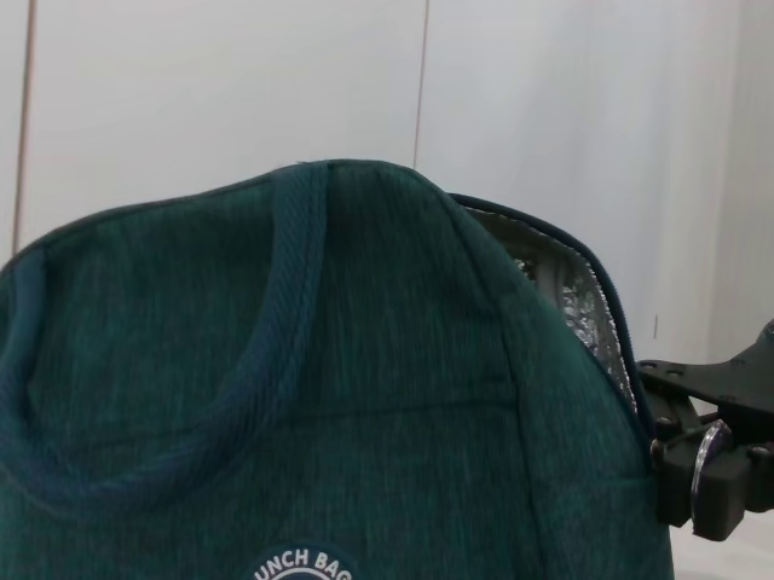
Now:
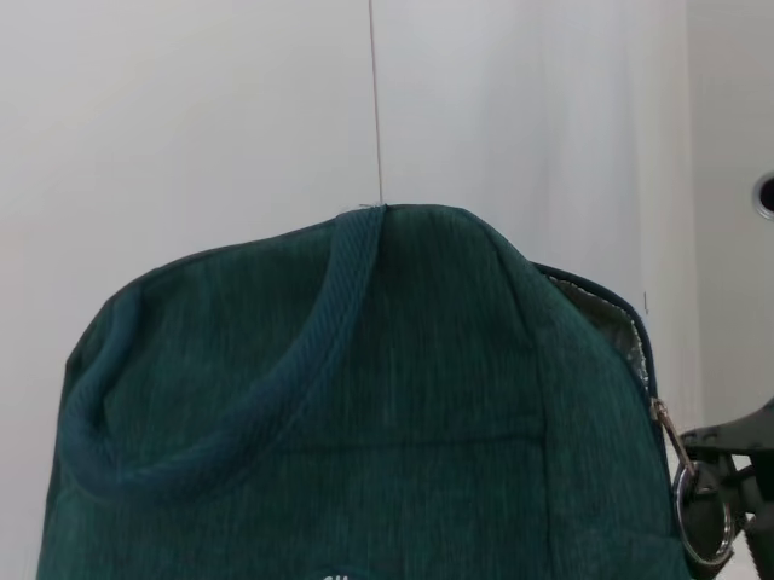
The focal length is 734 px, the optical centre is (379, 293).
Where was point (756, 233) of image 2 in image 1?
out of view
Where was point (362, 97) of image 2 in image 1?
[399, 92]
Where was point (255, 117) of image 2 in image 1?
[295, 99]
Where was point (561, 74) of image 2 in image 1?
[598, 95]
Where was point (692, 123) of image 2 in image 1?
[723, 160]
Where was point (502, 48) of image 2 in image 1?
[542, 63]
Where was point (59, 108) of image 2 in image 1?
[115, 66]
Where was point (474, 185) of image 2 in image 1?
[497, 191]
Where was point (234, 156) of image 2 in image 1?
[270, 133]
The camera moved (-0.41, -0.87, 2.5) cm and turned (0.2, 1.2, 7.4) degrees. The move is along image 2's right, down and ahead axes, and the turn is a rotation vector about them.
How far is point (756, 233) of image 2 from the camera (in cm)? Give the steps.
Match in image 1: out of view, so can't triangulate
Estimated depth ≈ 148.1 cm
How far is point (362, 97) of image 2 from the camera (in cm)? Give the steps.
Match in image 1: (399, 92)
Lens distortion: small
Corrected for the turn = (399, 92) rotated by (-0.2, -1.2, -7.4) degrees = (358, 95)
Parallax in x = 358 − 362 = -4 px, too small to triangulate
Estimated depth ≈ 66.3 cm
